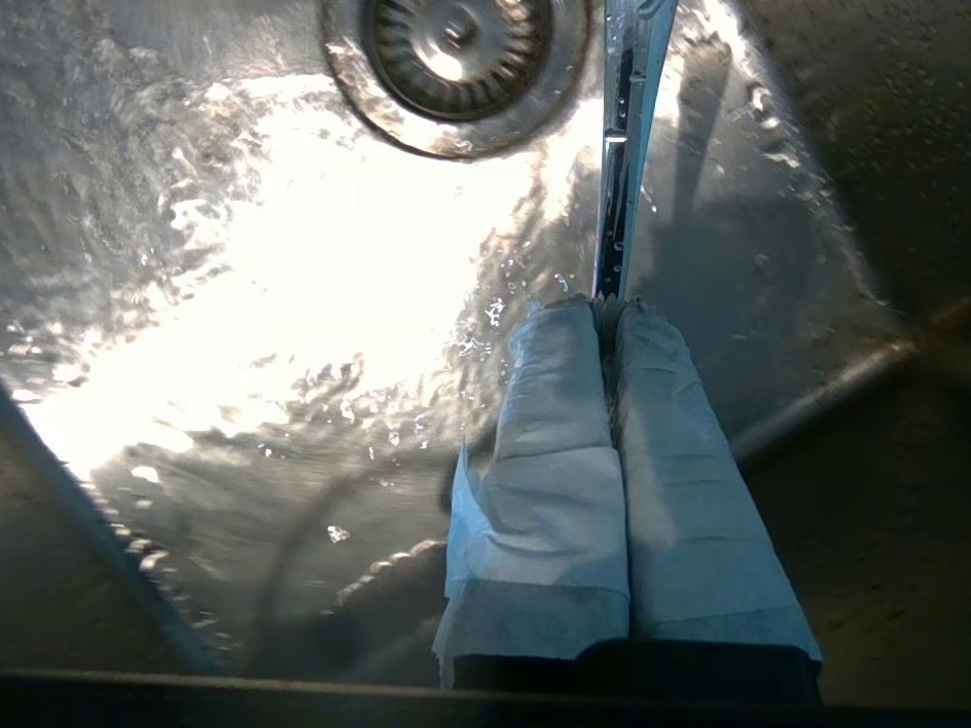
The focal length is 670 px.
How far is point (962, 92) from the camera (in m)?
0.215
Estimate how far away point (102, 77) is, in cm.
29.4
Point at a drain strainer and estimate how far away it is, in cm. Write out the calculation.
Position in the image: (454, 58)
Endpoints: (335, 72), (577, 72)
Size in pixels = 577 - 335 = 242 px
Physical size: about 11.0 cm
Depth = focal length * physical size / size in pixels = 670 * 11.0 / 242 = 30.5 cm
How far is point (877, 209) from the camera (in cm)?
28.3
